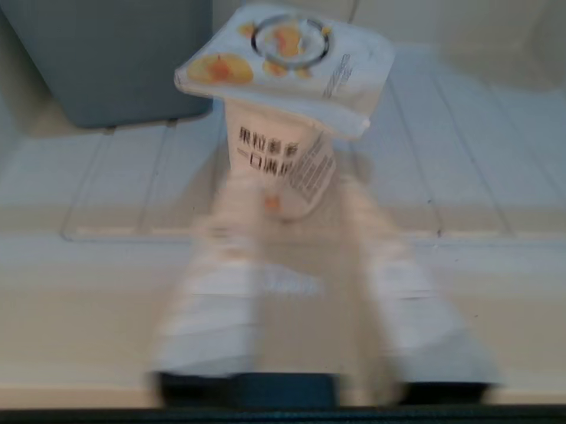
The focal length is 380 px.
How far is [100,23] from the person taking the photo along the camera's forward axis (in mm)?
175

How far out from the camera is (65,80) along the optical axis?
19.5 centimetres

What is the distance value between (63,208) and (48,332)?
5.9cm

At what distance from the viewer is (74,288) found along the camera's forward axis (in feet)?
0.460

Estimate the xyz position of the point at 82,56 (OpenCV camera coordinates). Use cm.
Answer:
(-10.1, -7.8, 18.7)

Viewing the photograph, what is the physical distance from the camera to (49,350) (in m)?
0.125

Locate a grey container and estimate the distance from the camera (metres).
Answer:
(111, 59), 0.191 metres

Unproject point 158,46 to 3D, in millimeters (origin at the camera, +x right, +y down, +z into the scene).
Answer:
(-63, -84, 189)

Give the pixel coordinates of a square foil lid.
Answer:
[289, 53]

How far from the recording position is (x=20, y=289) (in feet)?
0.456

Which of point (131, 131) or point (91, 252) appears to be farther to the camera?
point (131, 131)

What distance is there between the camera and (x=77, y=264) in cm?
14.7

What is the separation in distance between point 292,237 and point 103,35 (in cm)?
13.3

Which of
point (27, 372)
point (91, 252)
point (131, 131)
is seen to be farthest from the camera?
point (131, 131)

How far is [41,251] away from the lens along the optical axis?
5.90 inches

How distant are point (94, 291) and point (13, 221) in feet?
0.190

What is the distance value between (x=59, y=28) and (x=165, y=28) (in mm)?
49

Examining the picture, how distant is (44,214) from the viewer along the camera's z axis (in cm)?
16.3
